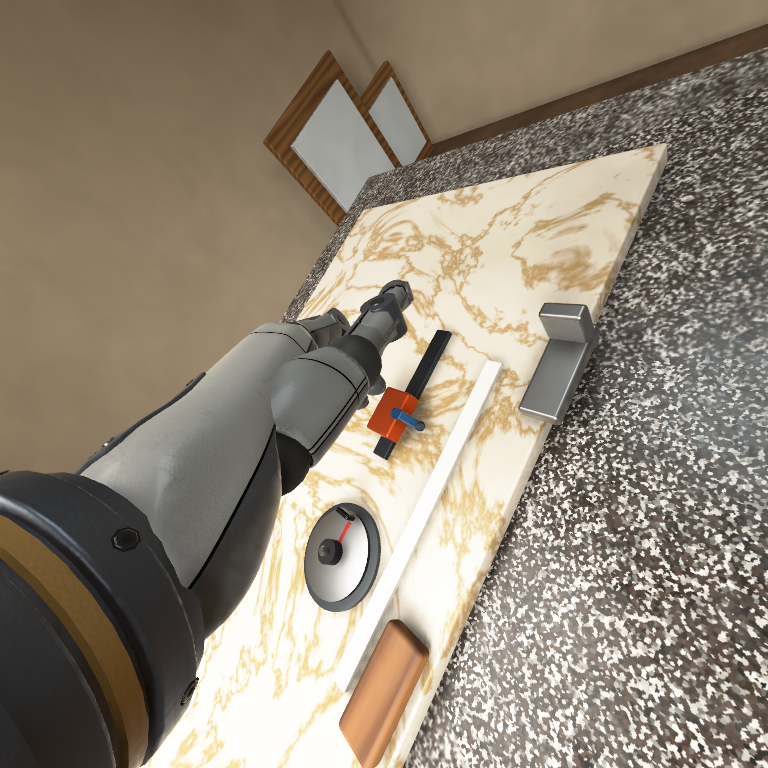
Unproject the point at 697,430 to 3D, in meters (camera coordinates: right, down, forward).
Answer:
(0.391, 0.058, 0.427)

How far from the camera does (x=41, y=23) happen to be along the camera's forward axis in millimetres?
1499

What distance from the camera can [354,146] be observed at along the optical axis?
7.582 ft

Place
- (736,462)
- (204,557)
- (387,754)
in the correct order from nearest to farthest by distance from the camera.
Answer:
(204,557) → (736,462) → (387,754)

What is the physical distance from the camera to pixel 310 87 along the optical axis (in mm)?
2070

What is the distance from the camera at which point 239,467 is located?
78 millimetres

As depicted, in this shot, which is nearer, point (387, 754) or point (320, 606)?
point (387, 754)

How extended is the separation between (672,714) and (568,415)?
0.34m

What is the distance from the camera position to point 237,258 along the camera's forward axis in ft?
7.35

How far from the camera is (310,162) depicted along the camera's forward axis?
7.015 feet

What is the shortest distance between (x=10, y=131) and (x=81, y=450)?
5.059 ft

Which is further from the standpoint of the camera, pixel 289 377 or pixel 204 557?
pixel 289 377

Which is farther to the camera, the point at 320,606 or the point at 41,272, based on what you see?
the point at 41,272

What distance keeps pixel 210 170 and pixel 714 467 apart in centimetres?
255.4

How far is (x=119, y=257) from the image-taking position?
6.059 ft

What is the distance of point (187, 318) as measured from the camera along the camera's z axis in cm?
212.5

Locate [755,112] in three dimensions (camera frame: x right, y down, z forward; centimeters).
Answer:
(61.3, -44.8, 56.6)

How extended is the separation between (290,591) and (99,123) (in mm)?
2317

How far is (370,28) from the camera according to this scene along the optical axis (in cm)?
233.6

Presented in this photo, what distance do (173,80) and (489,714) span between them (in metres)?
2.77

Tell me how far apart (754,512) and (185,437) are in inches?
21.47

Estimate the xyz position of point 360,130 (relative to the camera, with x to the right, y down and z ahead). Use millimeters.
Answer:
(-159, -1711, 2314)

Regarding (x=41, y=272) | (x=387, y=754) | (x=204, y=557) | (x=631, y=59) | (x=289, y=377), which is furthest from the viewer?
(x=631, y=59)
